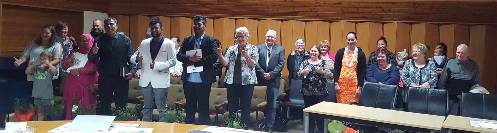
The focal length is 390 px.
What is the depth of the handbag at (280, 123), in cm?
484.4
